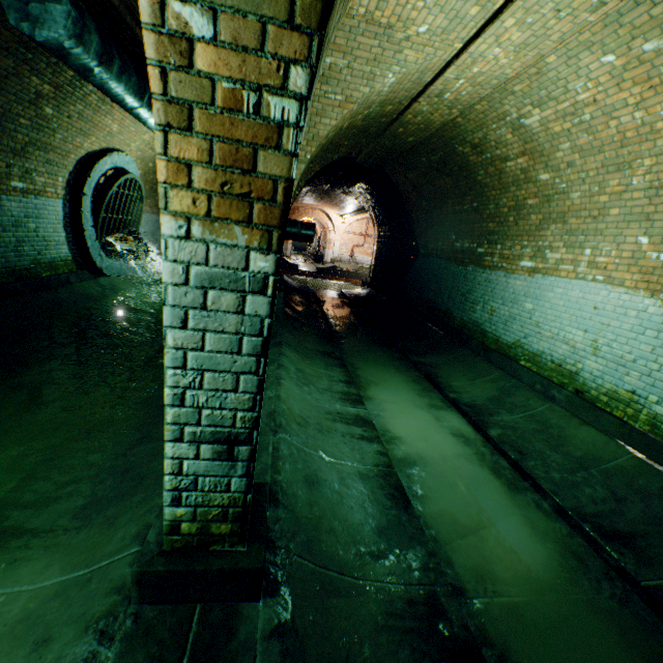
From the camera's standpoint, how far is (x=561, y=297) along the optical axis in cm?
542

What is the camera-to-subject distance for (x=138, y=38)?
4.78m

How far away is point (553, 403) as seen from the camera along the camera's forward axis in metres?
5.14

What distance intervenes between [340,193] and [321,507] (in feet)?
57.7

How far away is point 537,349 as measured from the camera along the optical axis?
19.1ft

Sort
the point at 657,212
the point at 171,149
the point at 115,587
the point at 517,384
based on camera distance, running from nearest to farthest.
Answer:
the point at 171,149, the point at 115,587, the point at 657,212, the point at 517,384

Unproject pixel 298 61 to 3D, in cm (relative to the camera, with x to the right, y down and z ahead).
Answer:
(-11, -93, 114)

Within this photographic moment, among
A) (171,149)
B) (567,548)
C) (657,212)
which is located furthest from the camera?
(657,212)

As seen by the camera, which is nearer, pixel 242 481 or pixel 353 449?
pixel 242 481

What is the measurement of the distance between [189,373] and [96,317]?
6943 millimetres

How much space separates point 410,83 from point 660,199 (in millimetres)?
3604

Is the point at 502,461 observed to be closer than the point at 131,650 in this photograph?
No

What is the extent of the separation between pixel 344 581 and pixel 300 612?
0.46 m

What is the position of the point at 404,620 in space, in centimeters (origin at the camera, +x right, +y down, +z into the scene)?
(46, 181, 208)

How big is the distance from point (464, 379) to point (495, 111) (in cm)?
460

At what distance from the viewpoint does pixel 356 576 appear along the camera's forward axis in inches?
89.0

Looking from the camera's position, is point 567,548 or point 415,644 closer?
point 415,644

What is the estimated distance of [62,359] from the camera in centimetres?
512

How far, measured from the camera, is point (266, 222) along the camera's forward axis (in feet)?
4.31

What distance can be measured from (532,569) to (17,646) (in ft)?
11.3

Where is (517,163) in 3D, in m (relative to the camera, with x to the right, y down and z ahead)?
(3.30, -2.99, 5.88)

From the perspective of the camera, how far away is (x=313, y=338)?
767 cm

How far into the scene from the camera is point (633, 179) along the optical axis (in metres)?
4.21
